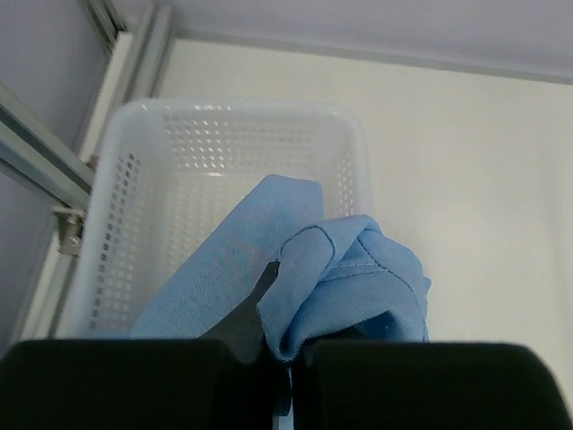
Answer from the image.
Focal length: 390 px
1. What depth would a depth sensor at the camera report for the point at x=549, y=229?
47.5 cm
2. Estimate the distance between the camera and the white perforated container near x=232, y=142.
44.9 cm
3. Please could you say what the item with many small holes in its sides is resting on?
It is resting on a white flat surface.
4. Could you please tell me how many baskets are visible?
There is one basket visible.
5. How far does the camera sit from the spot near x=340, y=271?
10.3 cm
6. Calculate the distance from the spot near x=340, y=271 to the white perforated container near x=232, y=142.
36.7 cm
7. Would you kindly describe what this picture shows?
A dark gripper holds a piece of light blue fabric over a white surface, with a white perforated plastic bin and metal framing nearby.
